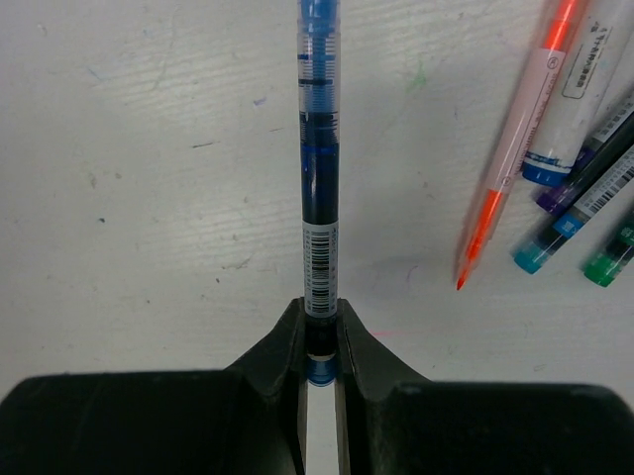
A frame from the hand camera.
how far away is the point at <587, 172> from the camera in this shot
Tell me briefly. 13.6 centimetres or so.
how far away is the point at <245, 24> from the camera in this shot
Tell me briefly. 14.6 centimetres or so.
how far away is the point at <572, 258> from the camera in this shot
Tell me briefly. 15.4 centimetres or so.
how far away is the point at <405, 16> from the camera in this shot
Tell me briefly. 13.4 centimetres or so.
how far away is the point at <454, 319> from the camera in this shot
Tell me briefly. 17.5 centimetres or so.
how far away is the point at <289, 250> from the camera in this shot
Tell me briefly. 17.9 centimetres or so.
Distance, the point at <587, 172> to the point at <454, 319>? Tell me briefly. approx 7.9 centimetres
